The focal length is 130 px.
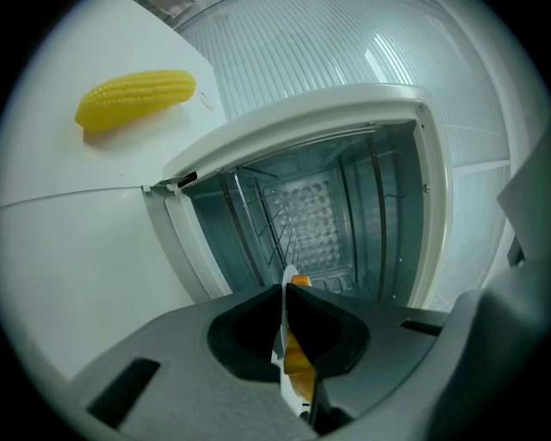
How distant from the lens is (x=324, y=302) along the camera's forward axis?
6.8 cm

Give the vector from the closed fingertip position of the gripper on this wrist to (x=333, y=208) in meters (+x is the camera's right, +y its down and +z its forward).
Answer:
(0.134, -0.084, 0.209)

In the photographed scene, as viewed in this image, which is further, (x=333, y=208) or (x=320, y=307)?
(x=333, y=208)

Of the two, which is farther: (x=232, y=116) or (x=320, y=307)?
(x=232, y=116)

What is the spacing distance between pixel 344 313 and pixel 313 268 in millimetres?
342

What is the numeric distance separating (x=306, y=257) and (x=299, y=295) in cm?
30.3

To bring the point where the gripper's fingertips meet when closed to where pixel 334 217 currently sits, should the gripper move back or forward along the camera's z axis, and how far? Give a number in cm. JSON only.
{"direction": "forward", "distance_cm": 21.5}

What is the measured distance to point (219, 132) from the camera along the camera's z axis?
0.238ft

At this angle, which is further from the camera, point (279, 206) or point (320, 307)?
point (279, 206)

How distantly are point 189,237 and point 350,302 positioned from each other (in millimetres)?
137

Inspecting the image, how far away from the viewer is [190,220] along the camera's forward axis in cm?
10.8

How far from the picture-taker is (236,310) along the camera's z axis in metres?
0.062

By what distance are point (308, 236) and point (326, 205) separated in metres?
0.098

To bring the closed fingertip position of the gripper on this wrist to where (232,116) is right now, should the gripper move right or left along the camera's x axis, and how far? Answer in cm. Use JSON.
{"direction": "left", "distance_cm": 13.3}

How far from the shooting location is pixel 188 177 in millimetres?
90

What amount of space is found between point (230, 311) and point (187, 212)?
0.306 feet

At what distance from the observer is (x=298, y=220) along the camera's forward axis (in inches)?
13.50

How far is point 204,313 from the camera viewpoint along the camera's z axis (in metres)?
0.056

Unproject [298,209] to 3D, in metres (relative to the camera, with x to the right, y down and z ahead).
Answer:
(0.052, -0.029, 0.335)

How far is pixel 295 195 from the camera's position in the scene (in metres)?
0.323

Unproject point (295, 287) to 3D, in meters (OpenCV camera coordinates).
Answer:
(0.013, 0.052, 0.094)

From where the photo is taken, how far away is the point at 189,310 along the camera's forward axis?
5.7cm

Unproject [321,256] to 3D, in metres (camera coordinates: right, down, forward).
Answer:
(0.126, 0.104, 0.363)

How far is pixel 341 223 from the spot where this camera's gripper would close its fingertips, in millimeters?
268

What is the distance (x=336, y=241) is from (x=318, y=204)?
11.6cm
